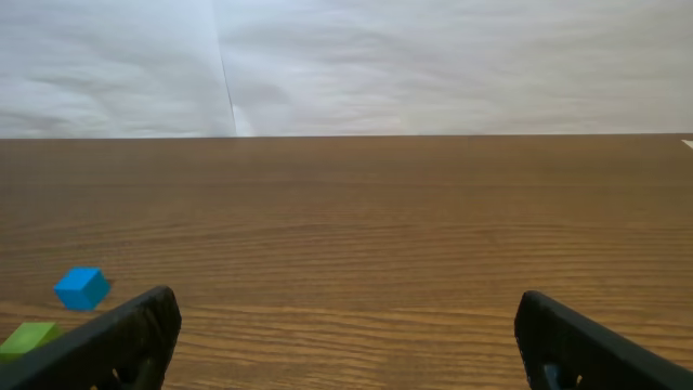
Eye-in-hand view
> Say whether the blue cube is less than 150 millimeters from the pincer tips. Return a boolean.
false
